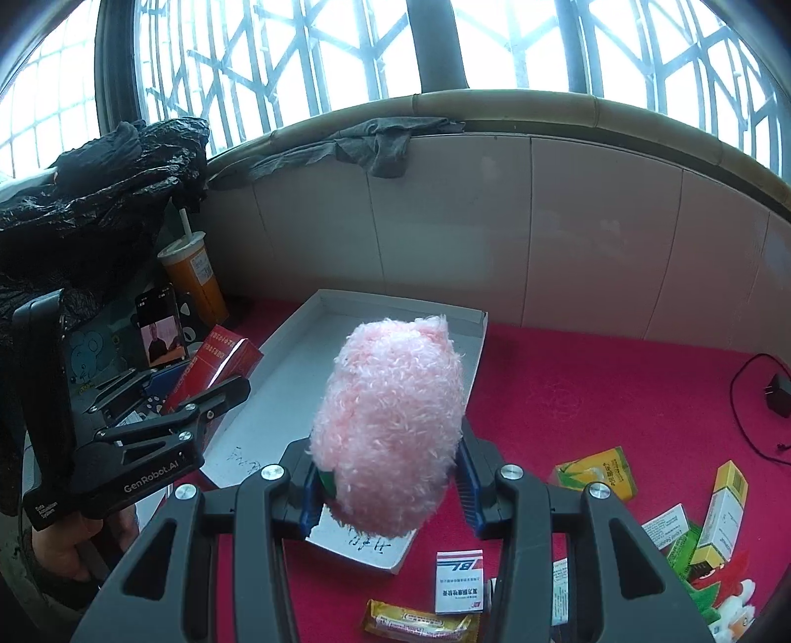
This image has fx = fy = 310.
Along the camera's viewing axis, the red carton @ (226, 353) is 18.2 centimeters out.
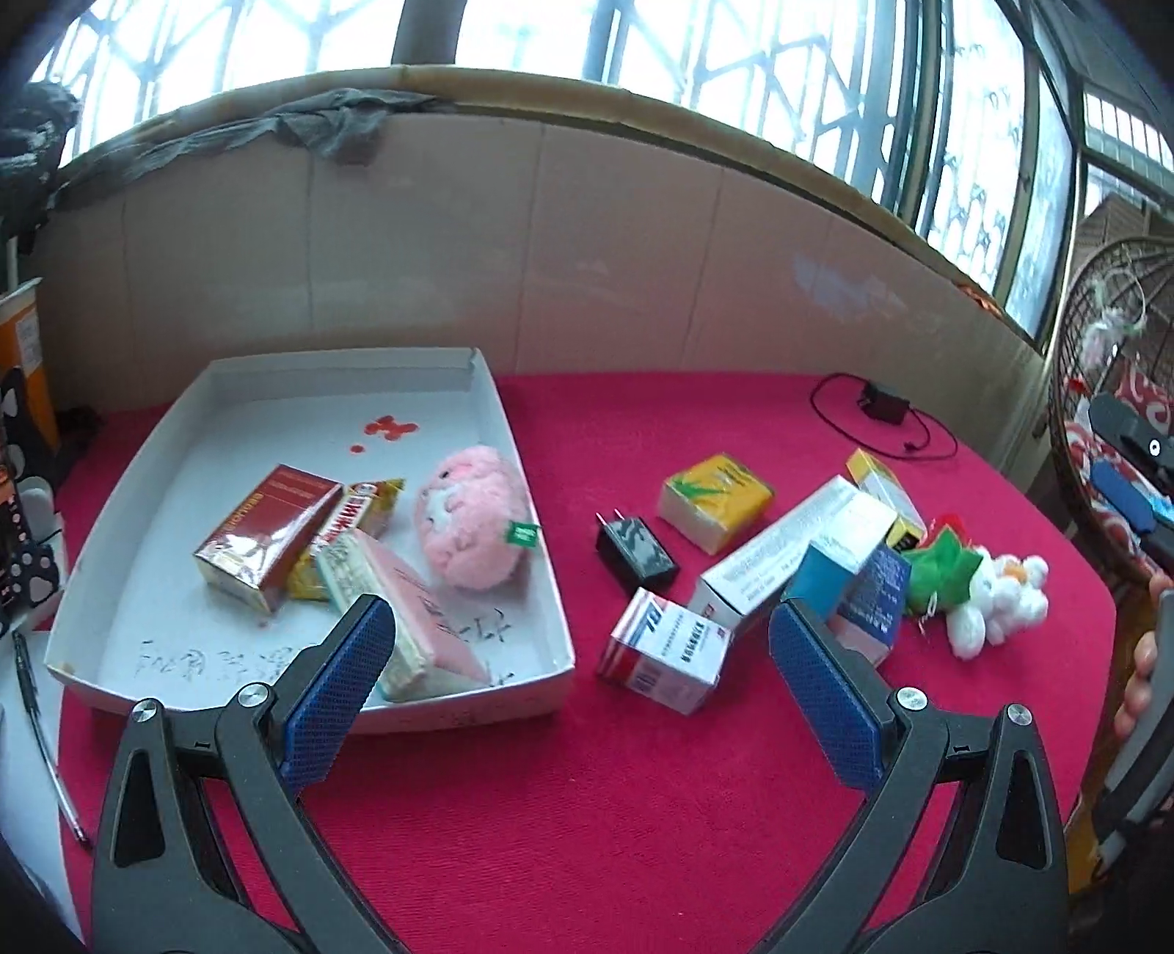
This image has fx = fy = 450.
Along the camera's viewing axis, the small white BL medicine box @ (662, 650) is 17.7 centimeters out.
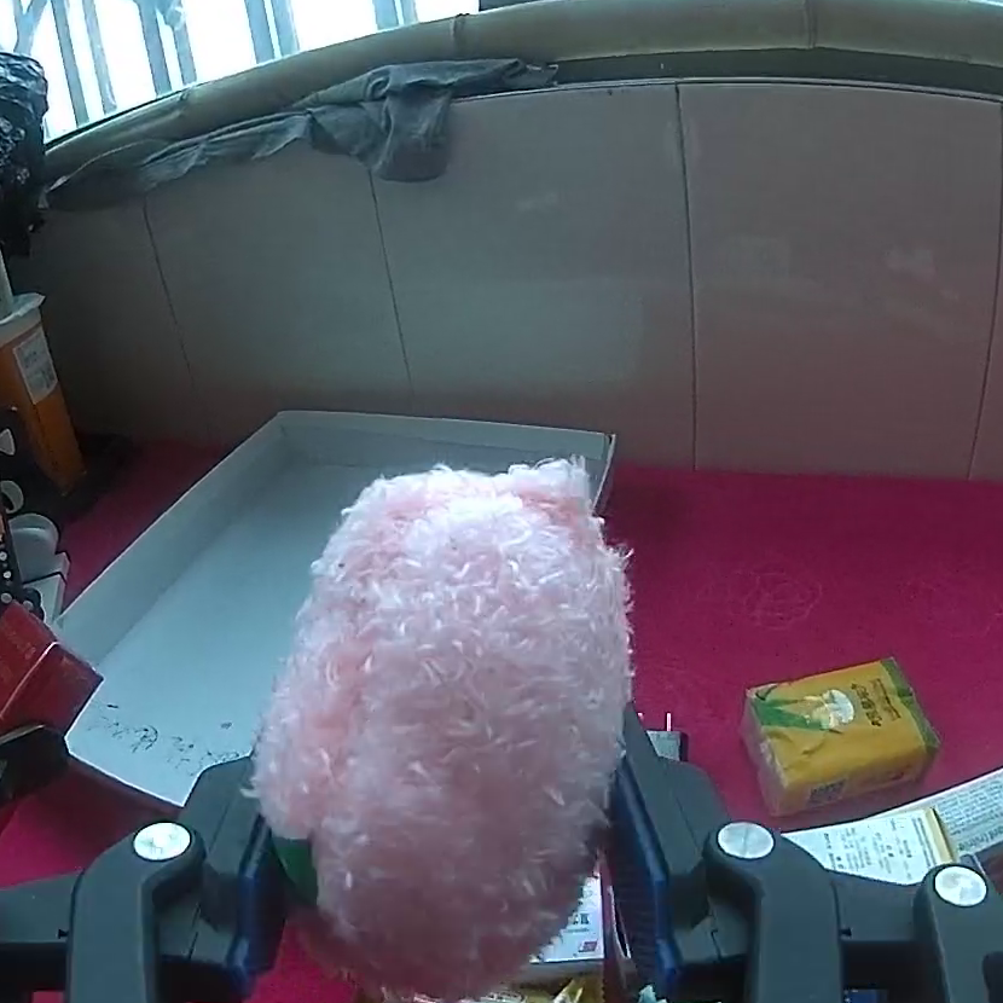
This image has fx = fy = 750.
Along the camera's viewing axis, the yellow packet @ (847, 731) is 25.7 centimeters out.
